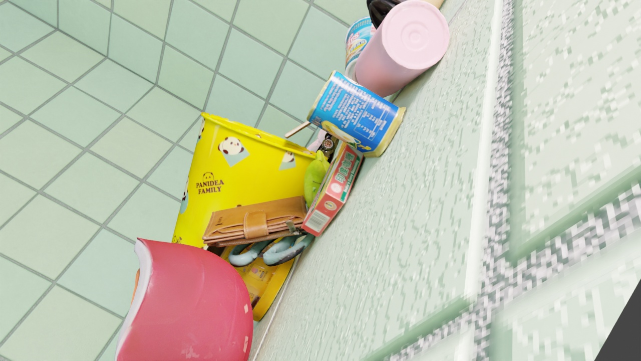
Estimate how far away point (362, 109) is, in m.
0.460
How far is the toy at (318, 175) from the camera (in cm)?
63.4
